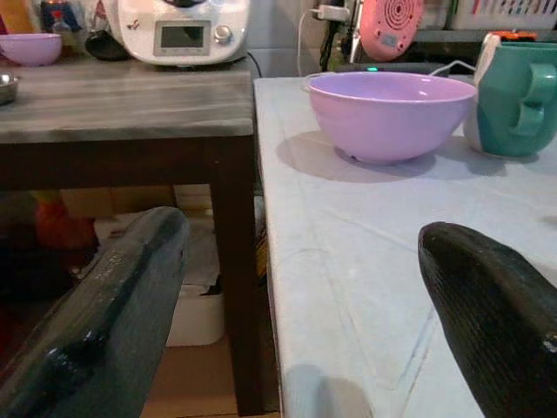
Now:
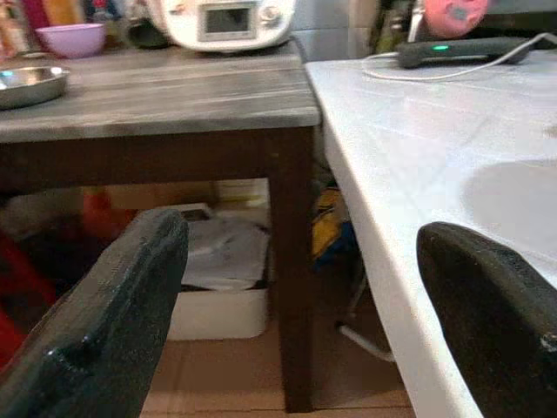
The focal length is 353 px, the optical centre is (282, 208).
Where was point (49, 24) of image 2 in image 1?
[4, 32]
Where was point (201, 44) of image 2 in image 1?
[156, 58]
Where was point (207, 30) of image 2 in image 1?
[163, 45]
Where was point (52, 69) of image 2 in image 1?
[3, 76]
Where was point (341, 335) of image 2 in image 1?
hidden
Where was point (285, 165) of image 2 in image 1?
[224, 170]
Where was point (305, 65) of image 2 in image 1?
[254, 81]
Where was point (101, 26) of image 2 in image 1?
[58, 36]
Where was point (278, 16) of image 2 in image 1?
[231, 35]
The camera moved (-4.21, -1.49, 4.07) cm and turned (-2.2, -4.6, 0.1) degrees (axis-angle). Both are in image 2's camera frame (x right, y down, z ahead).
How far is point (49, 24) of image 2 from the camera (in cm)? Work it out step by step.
In image 1: (4, 32)
Lens distortion: small
Without the rotation = (4, 32) rotated by (2.2, 4.6, -0.1) degrees = (42, 26)
Disparity in x = 42 - 49 = -7 px, too small to triangulate
Estimated depth ≈ 87.8 cm
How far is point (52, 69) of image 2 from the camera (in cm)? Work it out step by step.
In image 1: (3, 76)
Lens distortion: small
Without the rotation = (3, 76) rotated by (2.2, 4.6, -0.1) degrees = (43, 69)
Disparity in x = 43 - 52 = -9 px, too small to triangulate
Estimated depth ≈ 54.3 cm
